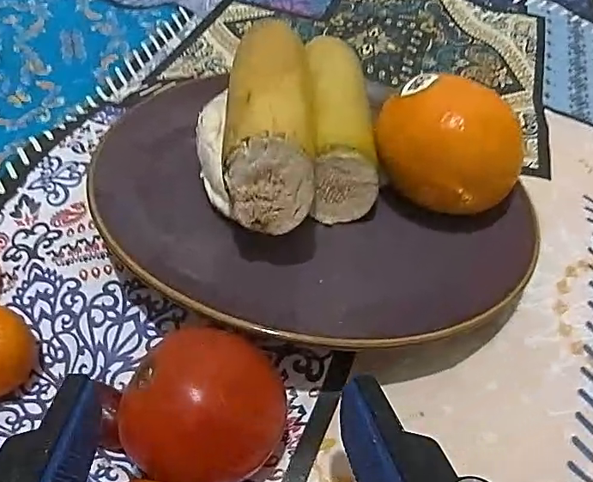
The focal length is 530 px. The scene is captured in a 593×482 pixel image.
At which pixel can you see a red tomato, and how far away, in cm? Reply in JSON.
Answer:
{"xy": [203, 409], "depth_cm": 13.0}

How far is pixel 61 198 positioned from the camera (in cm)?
22.2

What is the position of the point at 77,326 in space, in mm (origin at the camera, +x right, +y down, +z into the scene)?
(-81, 32, 184)

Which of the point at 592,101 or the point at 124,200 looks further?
the point at 592,101

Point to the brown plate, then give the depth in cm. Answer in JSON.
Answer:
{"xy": [319, 276], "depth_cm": 19.8}

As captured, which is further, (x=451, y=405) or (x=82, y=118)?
(x=82, y=118)

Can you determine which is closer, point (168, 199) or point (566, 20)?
point (168, 199)

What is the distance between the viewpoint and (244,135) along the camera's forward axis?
17.5 centimetres

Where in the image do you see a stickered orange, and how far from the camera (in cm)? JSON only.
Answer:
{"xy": [448, 143], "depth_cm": 20.1}

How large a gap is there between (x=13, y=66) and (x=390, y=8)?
0.856 ft

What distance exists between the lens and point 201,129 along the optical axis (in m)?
0.22

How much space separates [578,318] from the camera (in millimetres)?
200

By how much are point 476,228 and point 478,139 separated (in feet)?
0.14

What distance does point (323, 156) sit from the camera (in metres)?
0.20

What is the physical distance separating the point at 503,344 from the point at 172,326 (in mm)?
126

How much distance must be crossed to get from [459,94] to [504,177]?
1.51 inches

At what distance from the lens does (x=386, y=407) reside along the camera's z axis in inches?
4.17

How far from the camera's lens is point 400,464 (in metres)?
0.09

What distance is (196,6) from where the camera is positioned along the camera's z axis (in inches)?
13.85

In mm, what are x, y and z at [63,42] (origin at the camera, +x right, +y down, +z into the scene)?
(-152, -136, 314)
